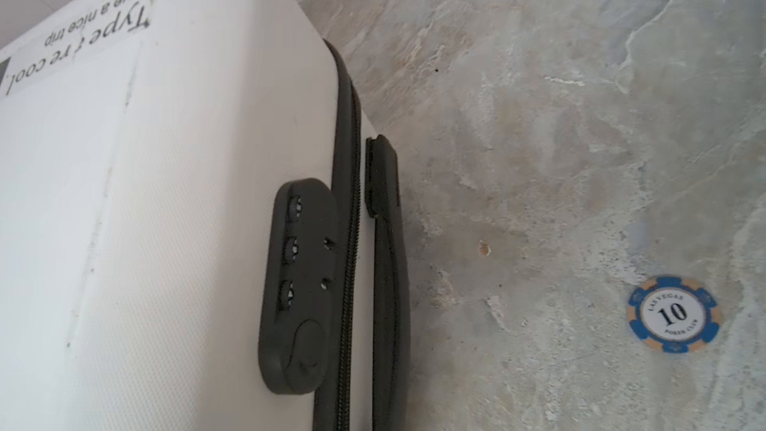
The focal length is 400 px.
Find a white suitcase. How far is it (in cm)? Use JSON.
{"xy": [53, 318], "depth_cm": 14.1}
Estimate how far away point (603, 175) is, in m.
0.26
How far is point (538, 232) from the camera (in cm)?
27.3
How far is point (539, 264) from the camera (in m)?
0.27
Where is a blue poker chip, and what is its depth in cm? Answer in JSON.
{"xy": [671, 307], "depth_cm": 22.7}
